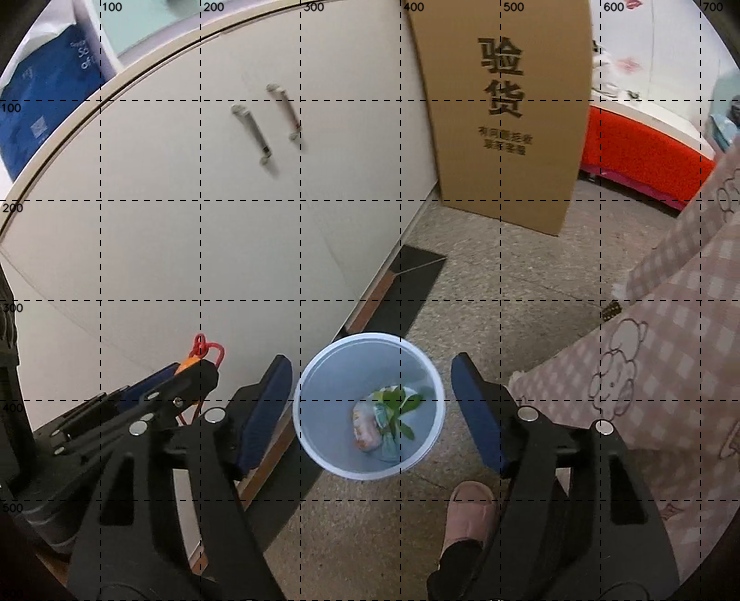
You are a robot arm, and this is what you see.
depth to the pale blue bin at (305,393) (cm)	45.6
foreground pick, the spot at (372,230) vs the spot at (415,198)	spot at (372,230)
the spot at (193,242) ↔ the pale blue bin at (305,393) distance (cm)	30.4
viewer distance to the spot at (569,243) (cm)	74.9
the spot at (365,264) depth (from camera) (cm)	71.6
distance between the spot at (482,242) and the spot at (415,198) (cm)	24.8
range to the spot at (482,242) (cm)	83.6
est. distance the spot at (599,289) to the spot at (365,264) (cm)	68.5
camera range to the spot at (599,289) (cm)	63.9
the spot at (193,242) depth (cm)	32.2
